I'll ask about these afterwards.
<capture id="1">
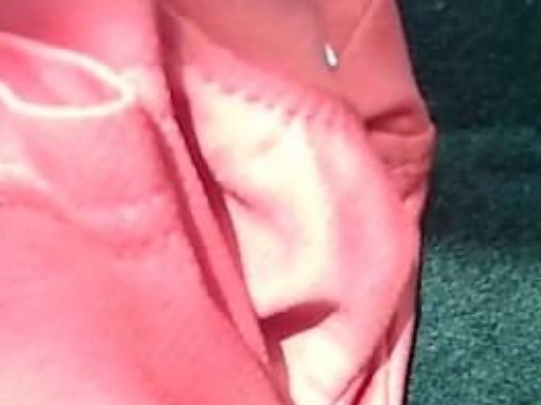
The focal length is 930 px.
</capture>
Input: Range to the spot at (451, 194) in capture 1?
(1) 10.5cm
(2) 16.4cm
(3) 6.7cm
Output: 2
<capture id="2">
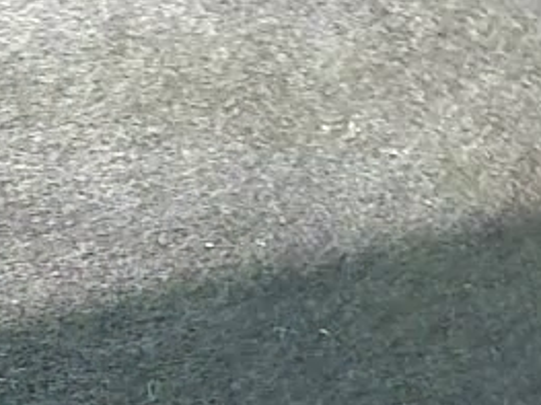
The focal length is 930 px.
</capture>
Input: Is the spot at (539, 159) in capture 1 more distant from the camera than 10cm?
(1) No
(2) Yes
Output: 2
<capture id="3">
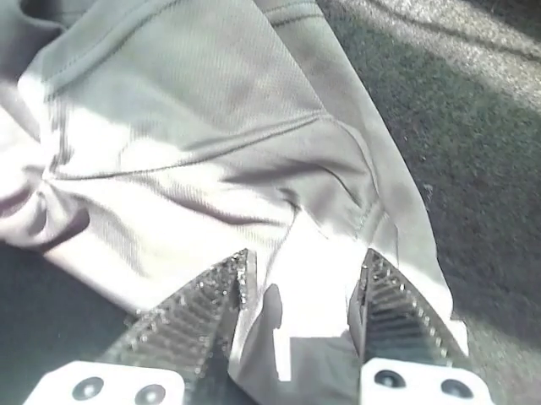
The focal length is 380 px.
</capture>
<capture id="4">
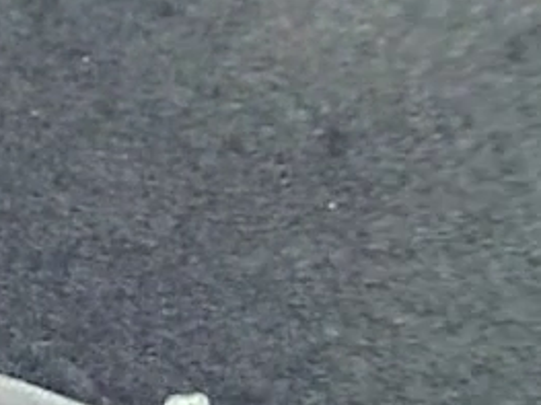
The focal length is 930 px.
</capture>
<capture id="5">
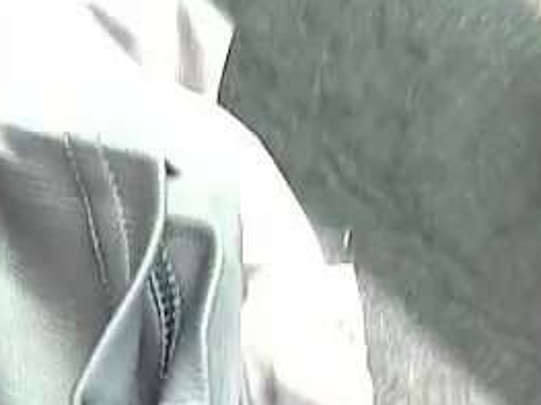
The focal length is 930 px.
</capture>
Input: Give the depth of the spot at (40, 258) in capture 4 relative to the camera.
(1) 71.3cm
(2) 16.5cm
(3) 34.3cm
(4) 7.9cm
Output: 2
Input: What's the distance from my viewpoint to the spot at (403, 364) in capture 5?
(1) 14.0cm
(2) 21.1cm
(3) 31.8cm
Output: 3
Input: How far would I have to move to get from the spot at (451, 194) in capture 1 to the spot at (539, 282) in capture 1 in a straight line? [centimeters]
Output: 2.3cm
